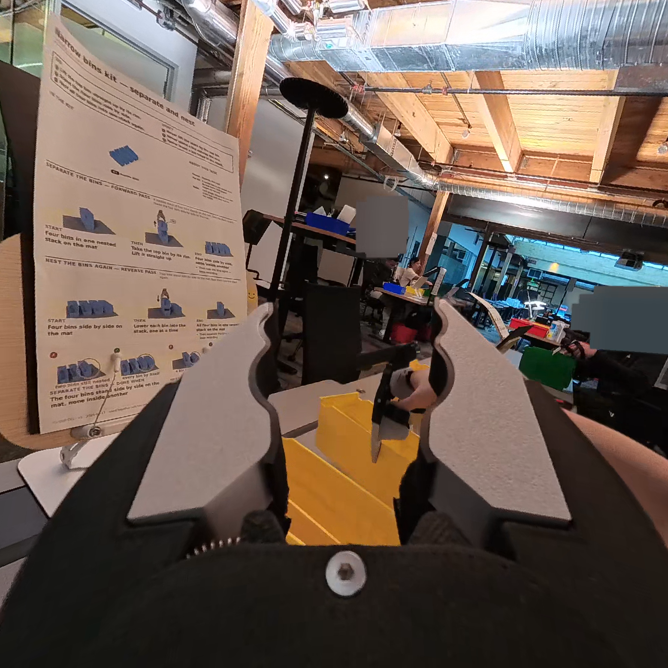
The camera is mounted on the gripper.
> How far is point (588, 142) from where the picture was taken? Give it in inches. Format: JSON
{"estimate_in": 183}
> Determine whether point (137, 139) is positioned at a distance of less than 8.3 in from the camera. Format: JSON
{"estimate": false}
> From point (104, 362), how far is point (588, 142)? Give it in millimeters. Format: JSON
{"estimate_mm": 6345}
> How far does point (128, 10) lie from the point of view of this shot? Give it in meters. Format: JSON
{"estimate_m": 3.14}
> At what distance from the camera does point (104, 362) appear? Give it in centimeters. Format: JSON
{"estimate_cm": 44}
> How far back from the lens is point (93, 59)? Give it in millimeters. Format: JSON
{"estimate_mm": 430}
